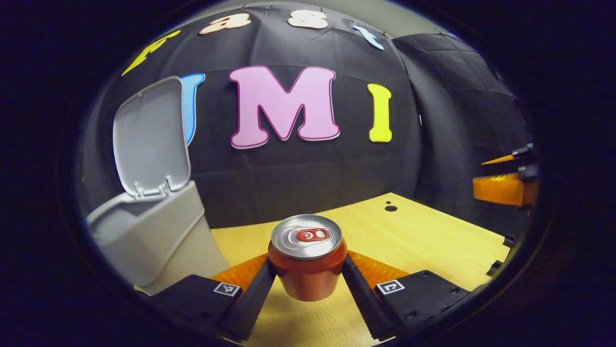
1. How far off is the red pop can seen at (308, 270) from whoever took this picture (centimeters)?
about 8.9 centimeters
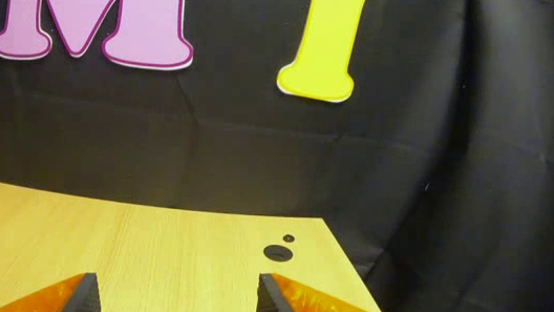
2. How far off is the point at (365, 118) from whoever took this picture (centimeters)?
about 66.8 centimeters
